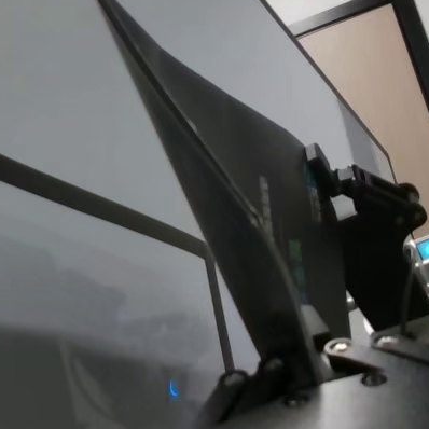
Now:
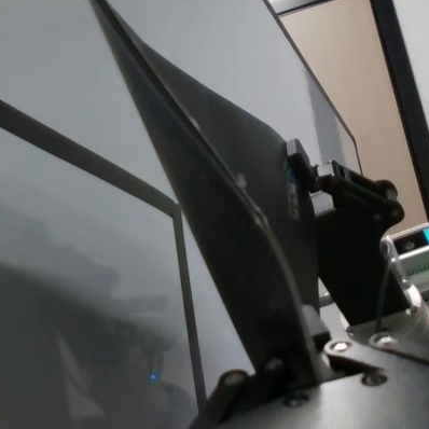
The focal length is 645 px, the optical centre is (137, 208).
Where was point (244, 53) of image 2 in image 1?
[266, 85]
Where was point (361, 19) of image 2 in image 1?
[388, 33]
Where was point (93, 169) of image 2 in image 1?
[120, 220]
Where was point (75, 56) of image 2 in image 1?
[99, 114]
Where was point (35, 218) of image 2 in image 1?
[67, 274]
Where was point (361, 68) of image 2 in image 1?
[391, 82]
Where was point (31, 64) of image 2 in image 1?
[57, 128]
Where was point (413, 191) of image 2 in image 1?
out of view
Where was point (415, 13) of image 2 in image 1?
out of view
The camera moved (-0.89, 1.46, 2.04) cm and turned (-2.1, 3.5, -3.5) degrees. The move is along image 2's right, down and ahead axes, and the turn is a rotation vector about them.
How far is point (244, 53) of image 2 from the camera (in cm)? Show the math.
In image 1: (266, 85)
Lens distortion: small
Corrected for the turn = (266, 85) rotated by (2.1, -3.5, 3.5) degrees = (234, 69)
Disparity in y = 69 - 53 = 16 px
Pixels from centre = 69 - 208 = -139 px
Depth = (focal length × move down - pixels from centre × move ahead) / disparity = (645 × 1.46 - (-139) × 2.04) / 16 = (941.7 - (-283.56)) / 16 = 1225.26 / 16 = 76.6 cm
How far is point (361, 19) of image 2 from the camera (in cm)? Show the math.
In image 1: (388, 33)
Lens distortion: small
Corrected for the turn = (388, 33) rotated by (2.1, -3.5, 3.5) degrees = (357, 26)
Disparity in y = 26 - 19 = 7 px, too small to triangulate
Depth ≈ 187.7 cm
